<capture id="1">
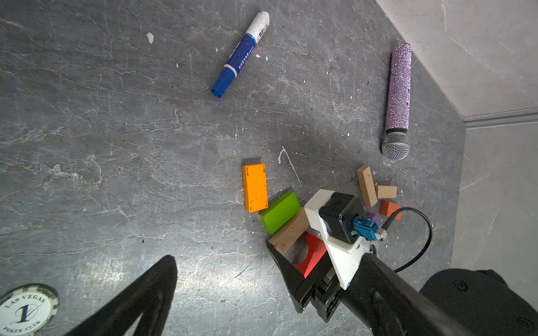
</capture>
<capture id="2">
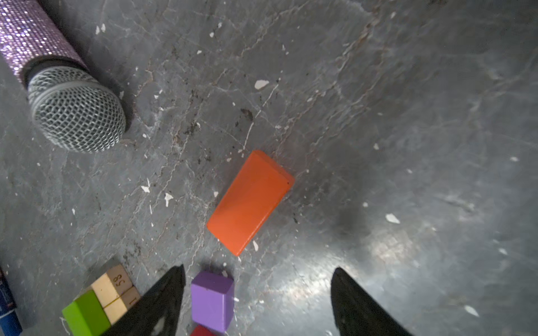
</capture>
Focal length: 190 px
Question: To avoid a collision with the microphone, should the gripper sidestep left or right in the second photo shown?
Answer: Right.

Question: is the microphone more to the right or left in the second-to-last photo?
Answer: Right.

